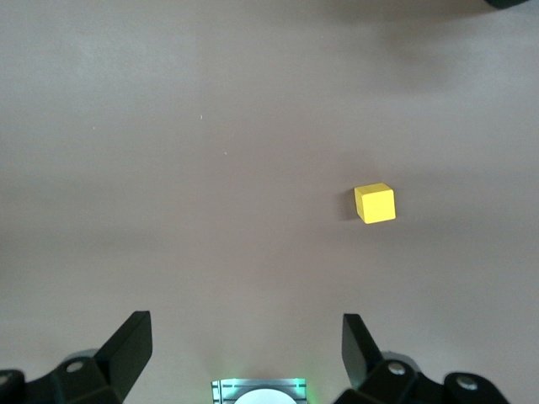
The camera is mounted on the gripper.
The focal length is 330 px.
need width of the block seen at (375, 204)
Give it in meters. Answer: About 0.062 metres across.
